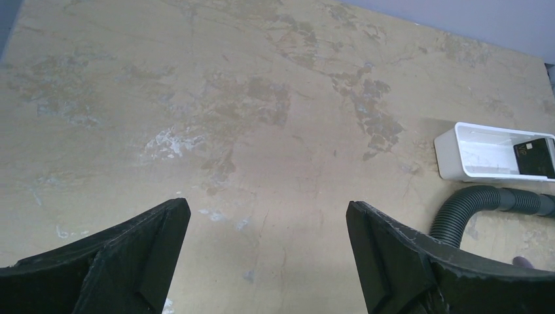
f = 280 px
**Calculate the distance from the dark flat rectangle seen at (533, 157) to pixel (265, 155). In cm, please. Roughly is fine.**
That's roughly 56 centimetres.

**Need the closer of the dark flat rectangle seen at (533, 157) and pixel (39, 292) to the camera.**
Closer: pixel (39, 292)

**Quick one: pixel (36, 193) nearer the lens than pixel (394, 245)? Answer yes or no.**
No.

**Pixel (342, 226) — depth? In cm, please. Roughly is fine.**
It's roughly 44 centimetres from the lens.

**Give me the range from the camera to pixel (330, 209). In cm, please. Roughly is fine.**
Close to 45 centimetres.

